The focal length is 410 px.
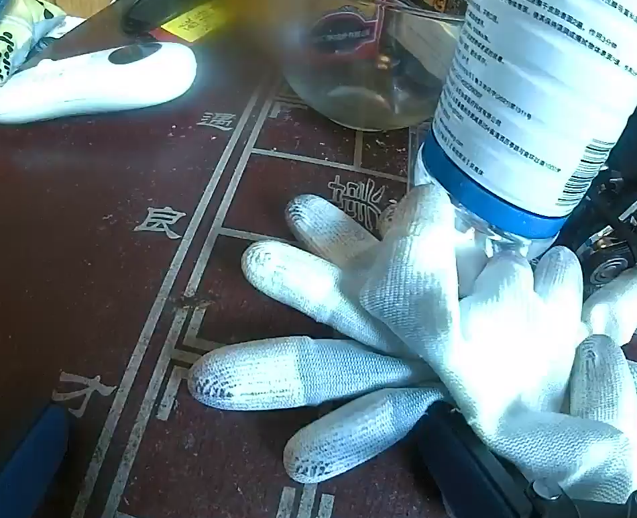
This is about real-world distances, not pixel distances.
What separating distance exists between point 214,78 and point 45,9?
0.237 meters

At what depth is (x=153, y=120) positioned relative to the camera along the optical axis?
0.597 ft

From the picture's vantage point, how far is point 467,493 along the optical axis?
0.252 feet

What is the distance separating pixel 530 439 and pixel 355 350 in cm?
5.2

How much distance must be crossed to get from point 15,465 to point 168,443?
0.144 feet

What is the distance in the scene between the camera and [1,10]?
0.664 feet

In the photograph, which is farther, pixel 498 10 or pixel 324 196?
pixel 324 196

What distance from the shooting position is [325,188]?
6.46 inches

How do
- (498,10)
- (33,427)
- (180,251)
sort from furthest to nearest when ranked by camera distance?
(180,251) > (498,10) > (33,427)

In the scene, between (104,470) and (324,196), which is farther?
(324,196)

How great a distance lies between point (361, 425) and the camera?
96mm

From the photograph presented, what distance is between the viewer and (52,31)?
0.275m

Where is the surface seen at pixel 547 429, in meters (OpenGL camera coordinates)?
(0.054, -0.037, -0.079)

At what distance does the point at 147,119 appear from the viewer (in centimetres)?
18.2

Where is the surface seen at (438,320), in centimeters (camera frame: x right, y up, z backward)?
(2.8, -1.4, -9.2)

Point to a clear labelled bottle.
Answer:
(555,61)

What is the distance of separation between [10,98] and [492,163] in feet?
0.757

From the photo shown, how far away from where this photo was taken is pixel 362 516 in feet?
0.307
